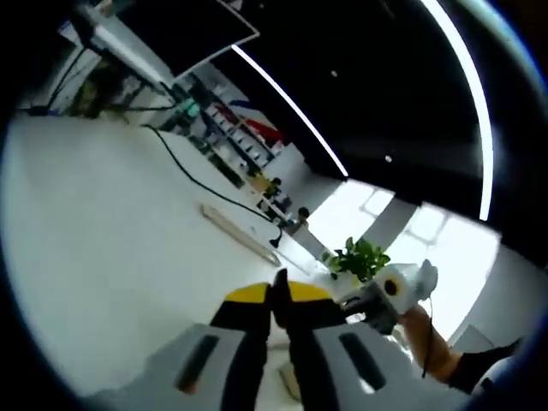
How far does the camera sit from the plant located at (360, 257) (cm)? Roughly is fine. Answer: 95 cm.
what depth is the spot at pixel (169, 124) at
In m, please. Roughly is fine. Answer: 3.20 m.
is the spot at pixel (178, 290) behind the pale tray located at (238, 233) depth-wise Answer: No.
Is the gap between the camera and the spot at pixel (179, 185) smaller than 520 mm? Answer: Yes.
